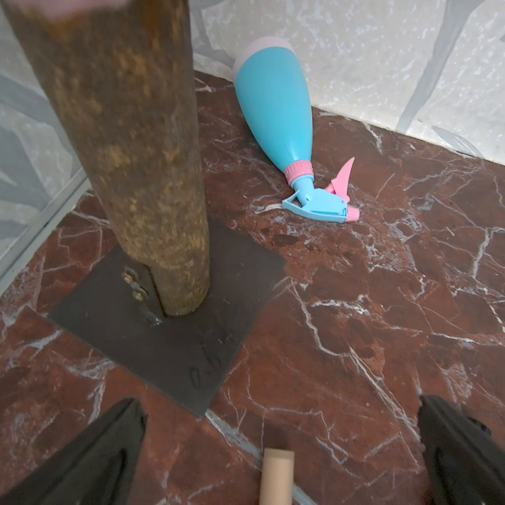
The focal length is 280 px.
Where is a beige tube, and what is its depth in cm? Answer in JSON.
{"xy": [279, 460], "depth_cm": 18.4}
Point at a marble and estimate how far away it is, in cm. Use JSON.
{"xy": [472, 297], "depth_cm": 29.4}
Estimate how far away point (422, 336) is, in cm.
26.3
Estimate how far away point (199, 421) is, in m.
0.203
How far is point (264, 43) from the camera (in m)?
0.310
